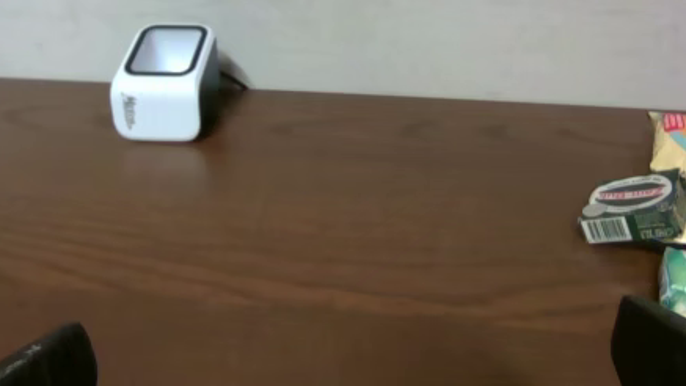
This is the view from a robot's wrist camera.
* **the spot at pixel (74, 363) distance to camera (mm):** 90
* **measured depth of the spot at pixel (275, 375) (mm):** 286
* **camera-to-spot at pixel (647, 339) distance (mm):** 84
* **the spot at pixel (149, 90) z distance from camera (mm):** 469
